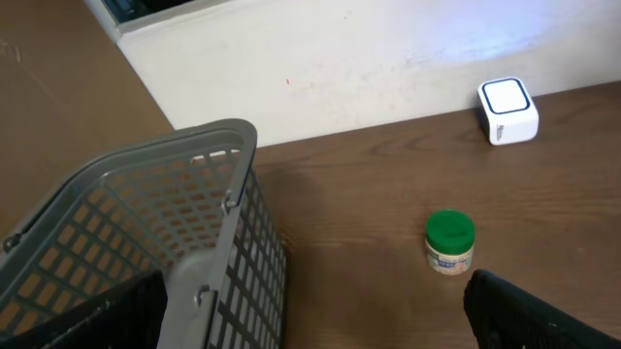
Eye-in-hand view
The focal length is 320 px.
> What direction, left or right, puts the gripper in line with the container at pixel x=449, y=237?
right
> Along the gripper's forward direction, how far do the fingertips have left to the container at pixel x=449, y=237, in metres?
0.284
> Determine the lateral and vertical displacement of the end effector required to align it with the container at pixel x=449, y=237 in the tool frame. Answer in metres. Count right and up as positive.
[0.191, -0.197]
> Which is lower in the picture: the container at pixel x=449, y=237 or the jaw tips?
the jaw tips
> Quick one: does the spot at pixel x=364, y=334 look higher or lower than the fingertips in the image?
lower
